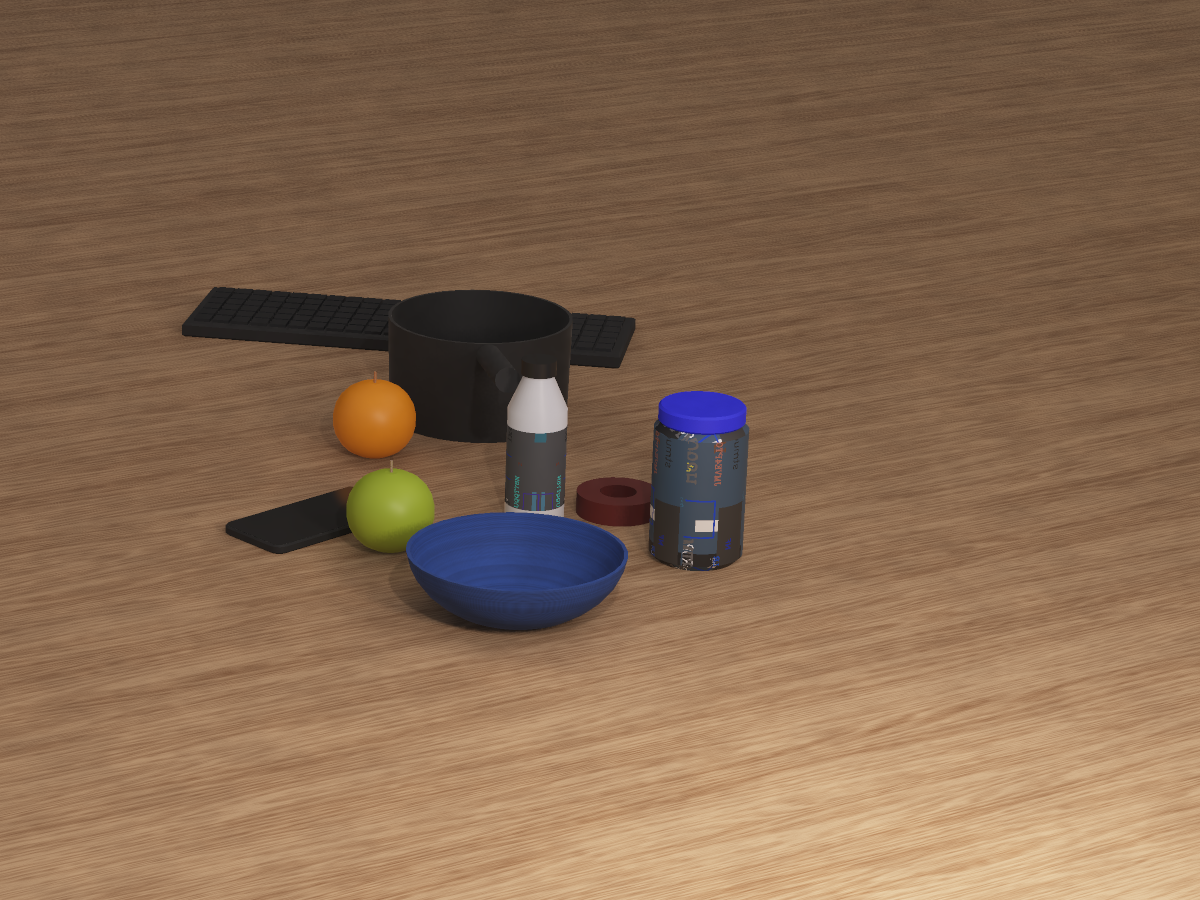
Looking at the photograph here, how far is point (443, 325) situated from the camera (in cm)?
329.9

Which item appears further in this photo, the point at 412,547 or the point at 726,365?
the point at 726,365

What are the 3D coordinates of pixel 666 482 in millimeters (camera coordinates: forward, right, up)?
(2870, 55, -27)

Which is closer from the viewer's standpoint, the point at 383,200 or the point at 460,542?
the point at 460,542

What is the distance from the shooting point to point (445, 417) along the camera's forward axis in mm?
3170

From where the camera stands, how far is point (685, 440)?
2.85 m

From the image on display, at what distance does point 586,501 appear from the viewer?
9.803 ft

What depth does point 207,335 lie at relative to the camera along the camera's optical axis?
343.8cm

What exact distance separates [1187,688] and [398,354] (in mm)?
851

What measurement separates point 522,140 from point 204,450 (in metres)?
1.20

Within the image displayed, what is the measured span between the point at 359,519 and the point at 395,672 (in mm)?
243

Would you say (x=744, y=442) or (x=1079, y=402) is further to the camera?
(x=1079, y=402)

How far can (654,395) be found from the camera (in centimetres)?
332.3

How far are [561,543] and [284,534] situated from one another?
24.0 cm

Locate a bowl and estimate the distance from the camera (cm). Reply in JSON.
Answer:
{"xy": [516, 567], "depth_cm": 284.3}

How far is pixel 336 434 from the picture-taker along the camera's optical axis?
3.11 meters

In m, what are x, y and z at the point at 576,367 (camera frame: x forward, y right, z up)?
(3.396, -0.023, 0.080)

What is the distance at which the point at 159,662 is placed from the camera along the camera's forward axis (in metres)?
2.67
